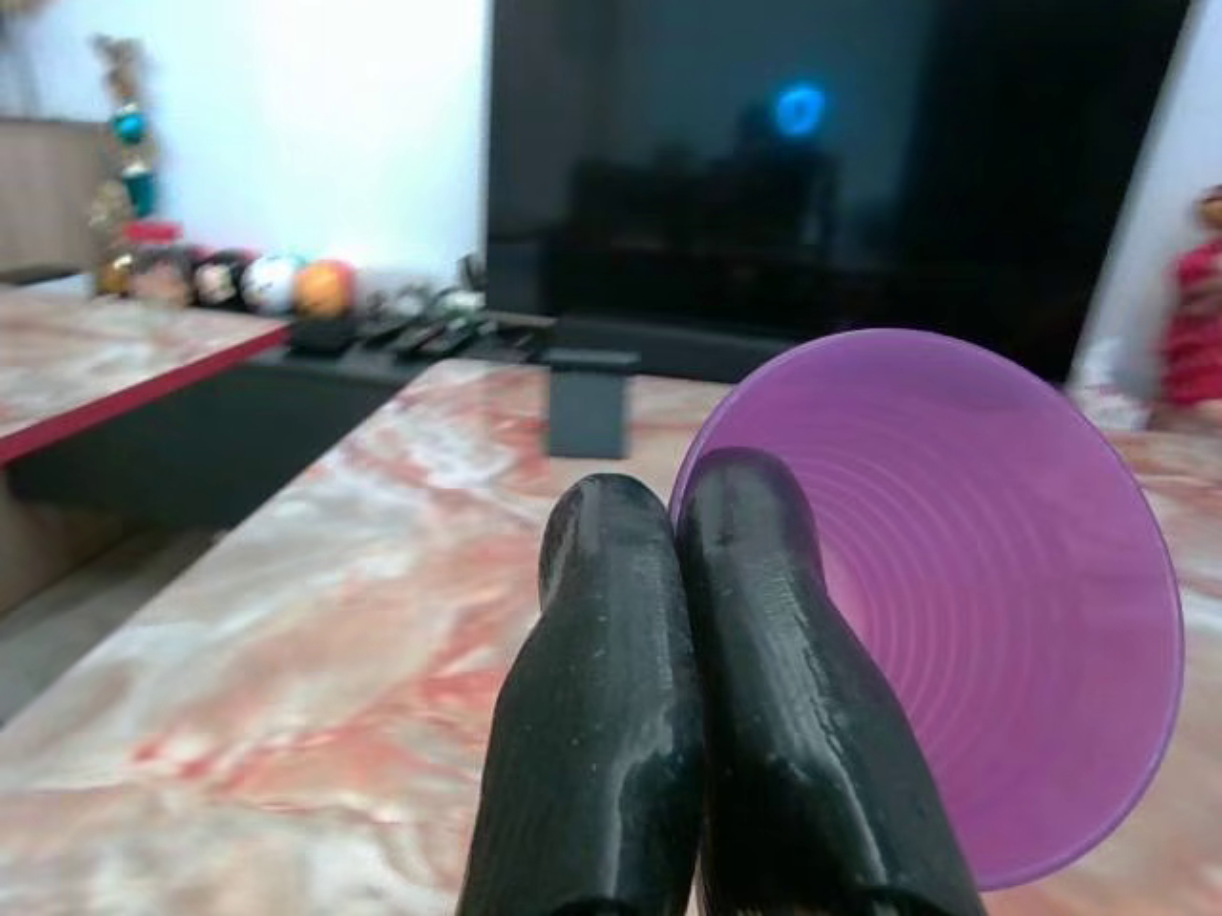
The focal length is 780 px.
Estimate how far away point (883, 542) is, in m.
0.149
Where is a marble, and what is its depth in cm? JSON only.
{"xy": [264, 749], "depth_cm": 30.5}
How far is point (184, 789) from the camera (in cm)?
28.4
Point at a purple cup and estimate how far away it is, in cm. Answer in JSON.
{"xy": [999, 571], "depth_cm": 13.5}
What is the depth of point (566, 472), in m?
0.580
